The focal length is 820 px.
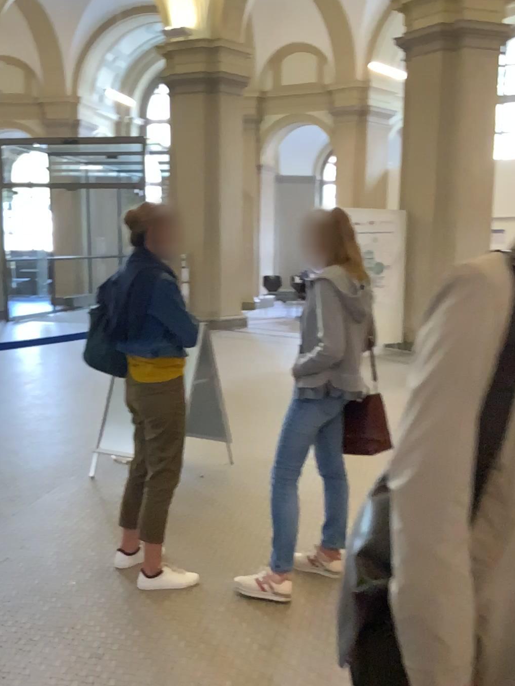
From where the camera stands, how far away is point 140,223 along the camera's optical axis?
3385mm

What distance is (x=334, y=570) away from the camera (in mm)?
3650

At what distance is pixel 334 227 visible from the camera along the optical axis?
3362 millimetres

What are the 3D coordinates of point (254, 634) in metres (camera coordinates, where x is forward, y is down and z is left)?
(3.09, 1.12, 0.01)

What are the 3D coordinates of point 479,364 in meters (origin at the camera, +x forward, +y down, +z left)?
(1.18, 0.03, -0.32)

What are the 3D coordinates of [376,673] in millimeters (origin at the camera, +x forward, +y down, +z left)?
(1363, 560, -202)

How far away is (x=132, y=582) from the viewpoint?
139 inches

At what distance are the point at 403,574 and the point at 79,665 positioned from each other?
203 centimetres

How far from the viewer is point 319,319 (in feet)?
10.8

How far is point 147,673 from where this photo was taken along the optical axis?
2.80 m

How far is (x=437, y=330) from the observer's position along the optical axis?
1268mm

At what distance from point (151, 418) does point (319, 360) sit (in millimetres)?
754

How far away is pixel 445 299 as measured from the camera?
128 cm

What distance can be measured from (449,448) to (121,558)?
289cm

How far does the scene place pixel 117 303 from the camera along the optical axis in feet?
11.1
